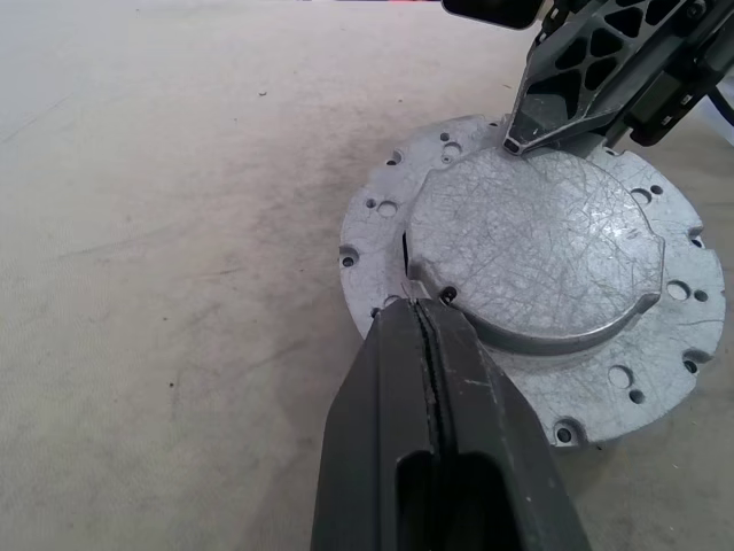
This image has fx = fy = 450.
Comparing the lid at (533, 242) with the spot at pixel (646, 121), the nearer to the camera is the lid at (533, 242).
Between the spot at pixel (240, 522) and the spot at pixel (454, 403), the one closer to the camera is the spot at pixel (454, 403).
Depth comparison of the spot at pixel (600, 307) and the spot at pixel (327, 237): the farther is the spot at pixel (327, 237).
The vector from the spot at pixel (293, 497) to the lid at (533, 242) has a length of 81 mm.
